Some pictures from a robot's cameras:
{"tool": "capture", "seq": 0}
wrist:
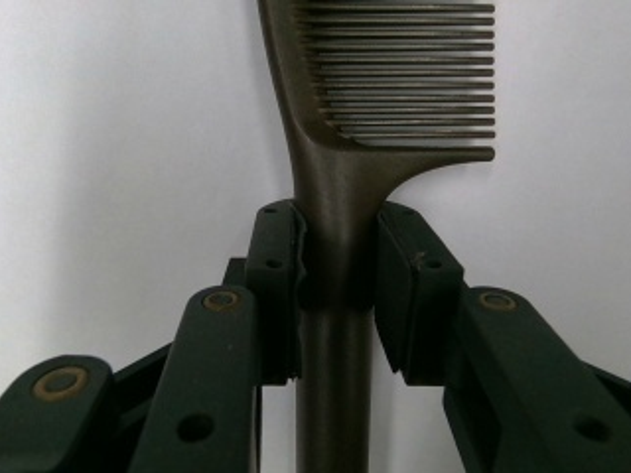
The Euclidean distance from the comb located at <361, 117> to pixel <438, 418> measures 0.09 metres.
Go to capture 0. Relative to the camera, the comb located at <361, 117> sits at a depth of 0.09 metres.
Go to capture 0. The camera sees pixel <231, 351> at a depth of 0.06 metres.
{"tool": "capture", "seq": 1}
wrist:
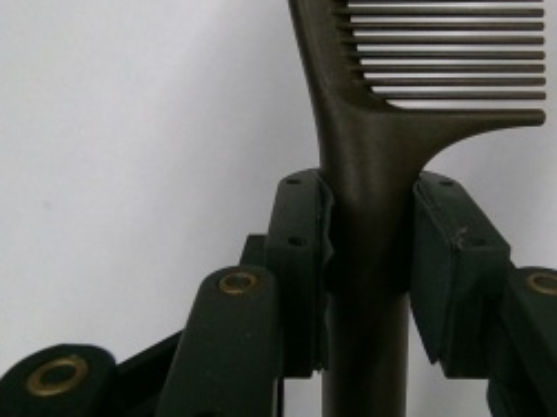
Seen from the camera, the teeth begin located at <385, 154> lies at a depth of 0.09 metres.
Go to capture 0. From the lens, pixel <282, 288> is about 0.08 metres away.
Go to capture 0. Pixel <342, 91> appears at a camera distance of 0.09 metres.
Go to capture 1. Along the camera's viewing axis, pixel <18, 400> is 0.06 metres out.
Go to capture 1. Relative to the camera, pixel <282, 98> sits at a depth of 0.18 metres.
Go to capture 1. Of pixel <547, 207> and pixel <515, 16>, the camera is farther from pixel <547, 207>.
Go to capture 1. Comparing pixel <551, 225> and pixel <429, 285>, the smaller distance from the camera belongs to pixel <429, 285>.
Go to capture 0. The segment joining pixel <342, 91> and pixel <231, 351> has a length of 0.06 metres.
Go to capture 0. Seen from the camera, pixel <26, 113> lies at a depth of 0.10 metres.
